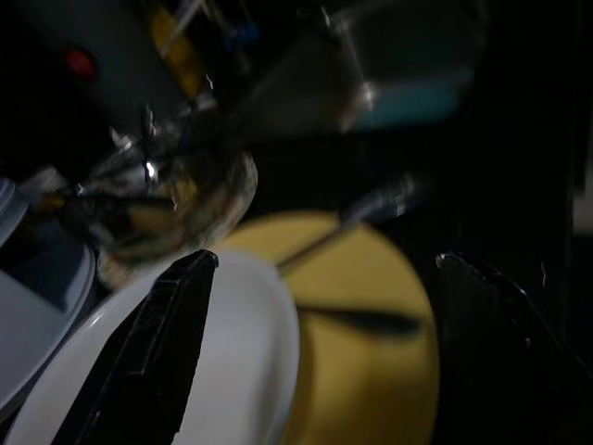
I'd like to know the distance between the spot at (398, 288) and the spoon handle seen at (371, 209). That's roughly 0.067 meters.
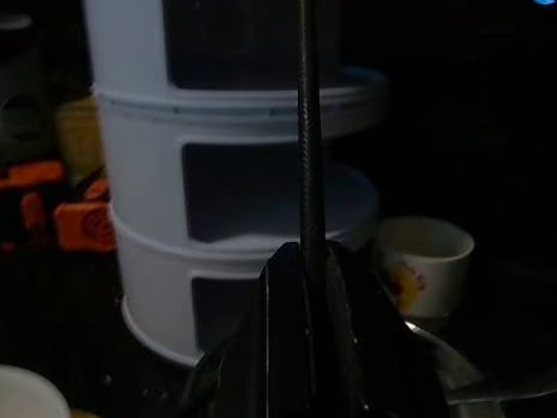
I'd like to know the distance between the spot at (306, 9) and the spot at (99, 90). That's roughly 0.277 meters.
